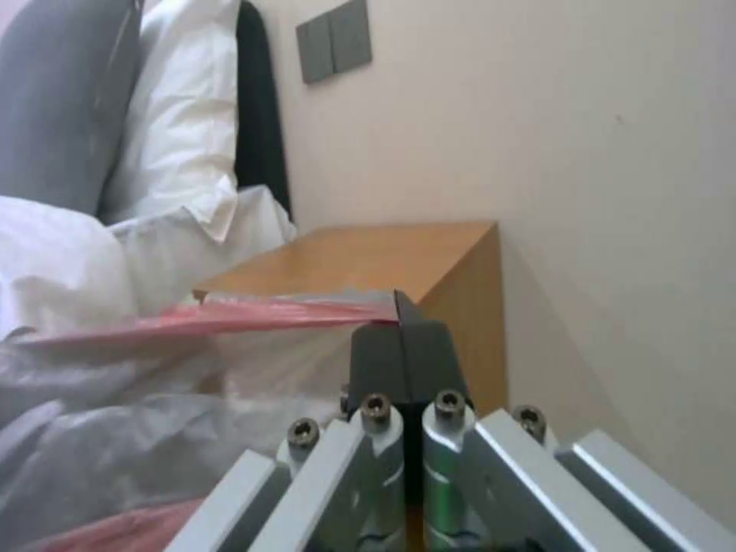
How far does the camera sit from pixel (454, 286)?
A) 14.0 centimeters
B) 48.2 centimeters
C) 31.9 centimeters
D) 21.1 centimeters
B

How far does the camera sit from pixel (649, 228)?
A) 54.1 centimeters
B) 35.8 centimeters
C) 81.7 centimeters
A

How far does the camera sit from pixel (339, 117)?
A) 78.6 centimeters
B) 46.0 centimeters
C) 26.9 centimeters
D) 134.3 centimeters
A

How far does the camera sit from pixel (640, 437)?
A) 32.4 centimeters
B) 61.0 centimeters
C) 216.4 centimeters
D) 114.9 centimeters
B

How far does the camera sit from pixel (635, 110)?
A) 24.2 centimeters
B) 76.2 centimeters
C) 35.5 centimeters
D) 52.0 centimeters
D

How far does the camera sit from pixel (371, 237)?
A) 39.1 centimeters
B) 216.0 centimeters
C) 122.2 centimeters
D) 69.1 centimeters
D

